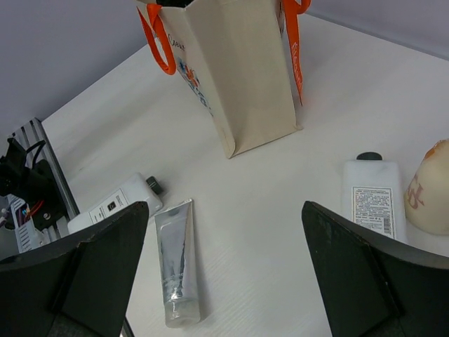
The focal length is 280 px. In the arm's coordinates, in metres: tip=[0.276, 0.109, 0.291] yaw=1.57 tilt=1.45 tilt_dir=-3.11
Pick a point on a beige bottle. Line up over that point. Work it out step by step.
Beige bottle: pixel (426, 196)
Going straight down, the gripper lands at: (281, 293)
Offset right in the picture: about 0.183 m
Offset up in the picture: about 0.078 m
Picture right, in the arm's axes = (cos(yaw), sin(yaw)) = (cos(1.57), sin(1.57)) = (0.001, 1.000)
Picture up, in the arm's axes = (-sin(yaw), cos(yaw)) = (-1.000, 0.001)
Move = offset right * picture right + offset up * picture up = 0.183 * (0.001, 1.000) + 0.078 * (-1.000, 0.001) = (-0.078, 0.183) m
Target = tip + move = (0.276, 0.109) + (-0.078, 0.183) = (0.198, 0.292) m
Distance to move = sqrt((-0.078)^2 + 0.183^2) = 0.199 m
Lined up before the move (within 0.02 m)? 0.199 >= 0.02, so no
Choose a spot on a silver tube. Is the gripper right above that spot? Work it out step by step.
Silver tube: pixel (173, 221)
Going straight down, the gripper lands at: (281, 293)
Offset right in the picture: about -0.168 m
Offset up in the picture: about 0.122 m
Picture right, in the arm's axes = (cos(yaw), sin(yaw)) = (cos(1.57), sin(1.57)) = (0.001, 1.000)
Picture up, in the arm's axes = (-sin(yaw), cos(yaw)) = (-1.000, 0.001)
Move = offset right * picture right + offset up * picture up = -0.168 * (0.001, 1.000) + 0.122 * (-1.000, 0.001) = (-0.122, -0.168) m
Target = tip + move = (0.276, 0.109) + (-0.122, -0.168) = (0.154, -0.059) m
Distance to move = sqrt((-0.122)^2 + (-0.168)^2) = 0.208 m
Lined up (within 0.02 m)? 0.208 >= 0.02, so no
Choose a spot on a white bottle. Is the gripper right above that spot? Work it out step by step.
White bottle: pixel (373, 200)
Going straight down, the gripper lands at: (281, 293)
Offset right in the picture: about 0.138 m
Offset up in the picture: about 0.099 m
Picture right, in the arm's axes = (cos(yaw), sin(yaw)) = (cos(1.57), sin(1.57)) = (0.001, 1.000)
Picture up, in the arm's axes = (-sin(yaw), cos(yaw)) = (-1.000, 0.001)
Move = offset right * picture right + offset up * picture up = 0.138 * (0.001, 1.000) + 0.099 * (-1.000, 0.001) = (-0.099, 0.138) m
Target = tip + move = (0.276, 0.109) + (-0.099, 0.138) = (0.177, 0.247) m
Distance to move = sqrt((-0.099)^2 + 0.138^2) = 0.170 m
Lined up (within 0.02 m)? 0.170 >= 0.02, so no
